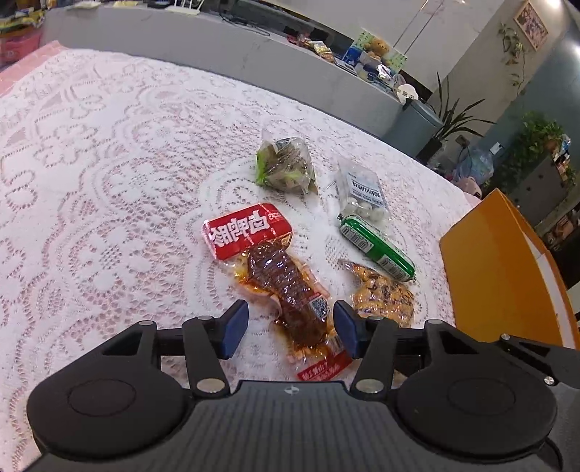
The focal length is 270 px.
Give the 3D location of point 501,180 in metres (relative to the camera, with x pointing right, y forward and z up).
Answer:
(2.032, 1.983, 0.602)

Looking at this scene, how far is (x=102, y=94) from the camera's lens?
22.6 cm

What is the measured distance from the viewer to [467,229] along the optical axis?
0.293m

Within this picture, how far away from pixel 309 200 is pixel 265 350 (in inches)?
6.16

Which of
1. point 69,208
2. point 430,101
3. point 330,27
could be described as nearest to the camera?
point 69,208

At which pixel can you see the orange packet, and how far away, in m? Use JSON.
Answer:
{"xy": [384, 294], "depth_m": 0.201}

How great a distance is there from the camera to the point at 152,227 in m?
0.172

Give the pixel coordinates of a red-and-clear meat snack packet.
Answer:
(283, 283)

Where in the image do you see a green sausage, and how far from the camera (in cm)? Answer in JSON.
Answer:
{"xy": [377, 251], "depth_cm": 24.0}

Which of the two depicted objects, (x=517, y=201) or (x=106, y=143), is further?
(x=517, y=201)

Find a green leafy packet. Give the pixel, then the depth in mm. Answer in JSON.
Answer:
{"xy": [286, 167], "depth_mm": 223}

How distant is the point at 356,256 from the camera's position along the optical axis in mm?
247

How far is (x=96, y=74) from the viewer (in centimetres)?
24.2

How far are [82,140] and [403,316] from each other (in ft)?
1.038

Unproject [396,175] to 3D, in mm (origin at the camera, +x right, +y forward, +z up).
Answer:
(169, 404, 108)

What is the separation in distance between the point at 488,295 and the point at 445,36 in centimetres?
194.1

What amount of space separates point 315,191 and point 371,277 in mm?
101

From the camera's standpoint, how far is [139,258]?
15.6cm

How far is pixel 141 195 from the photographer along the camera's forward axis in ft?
0.597

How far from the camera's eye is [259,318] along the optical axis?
172mm

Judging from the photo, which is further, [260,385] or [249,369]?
[249,369]
